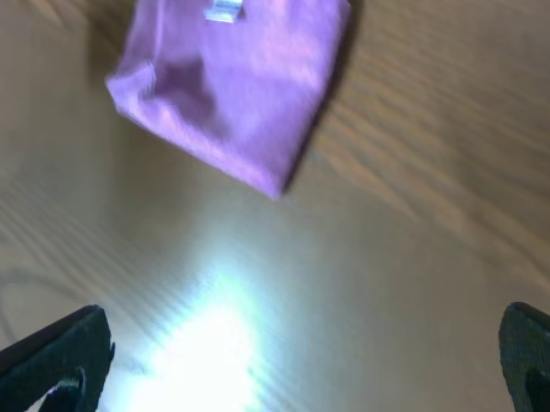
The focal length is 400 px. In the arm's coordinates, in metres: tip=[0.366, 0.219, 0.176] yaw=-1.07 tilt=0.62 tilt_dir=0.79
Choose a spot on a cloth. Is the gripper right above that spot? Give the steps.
Cloth: at (218, 83)
Spot straight below the gripper: (353, 281)
Gap right in the image ≈ -0.093 m
Gap up in the image ≈ 0.139 m
Image right, in the arm's axes = (cos(yaw), sin(yaw)) = (cos(-1.07), sin(-1.07)) = (0.480, -0.877)
Image up, in the arm's axes = (-sin(yaw), cos(yaw)) = (0.877, 0.480)
Move = gap right * image right + gap up * image up = -0.093 * (0.480, -0.877) + 0.139 * (0.877, 0.480) = (0.077, 0.148) m
New position = tip + move = (0.366, 0.219) + (0.077, 0.148) = (0.443, 0.367) m
Length of the move = sqrt(0.077^2 + 0.148^2) = 0.167 m
Lined up (within 0.02 m)? 0.167 >= 0.02, so no
